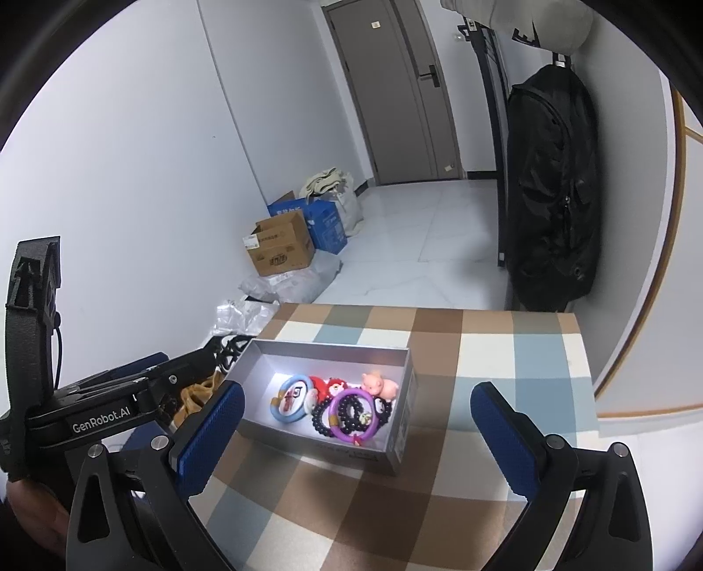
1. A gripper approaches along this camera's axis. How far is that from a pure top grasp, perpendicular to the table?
about 58 deg
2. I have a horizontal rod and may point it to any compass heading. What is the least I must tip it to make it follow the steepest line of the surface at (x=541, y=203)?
about 88 deg
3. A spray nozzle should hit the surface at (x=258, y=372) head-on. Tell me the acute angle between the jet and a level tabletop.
about 0 deg
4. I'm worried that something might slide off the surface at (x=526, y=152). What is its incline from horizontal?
about 83 deg
